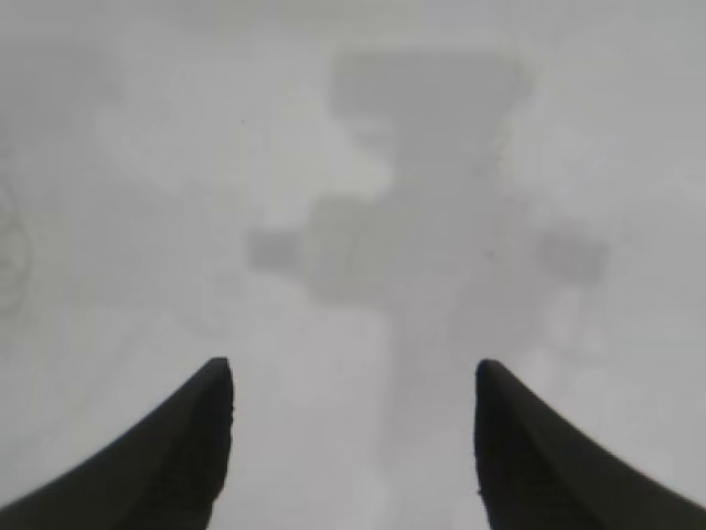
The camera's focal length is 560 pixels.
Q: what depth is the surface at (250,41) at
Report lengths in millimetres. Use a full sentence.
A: The estimated depth of the surface at (250,41) from the camera is 267 mm.
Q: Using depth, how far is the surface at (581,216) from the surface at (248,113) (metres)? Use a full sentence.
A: The actual distance between the surface at (581,216) and the surface at (248,113) is close to 0.17 m.
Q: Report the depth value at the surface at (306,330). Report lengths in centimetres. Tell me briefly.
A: The surface at (306,330) sits 29 cm from the camera.
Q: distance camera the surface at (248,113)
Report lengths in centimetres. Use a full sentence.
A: From where the picture was taken, the surface at (248,113) is about 27 cm away.
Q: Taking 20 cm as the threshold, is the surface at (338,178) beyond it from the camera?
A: Yep.
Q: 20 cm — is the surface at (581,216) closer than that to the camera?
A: Nope.
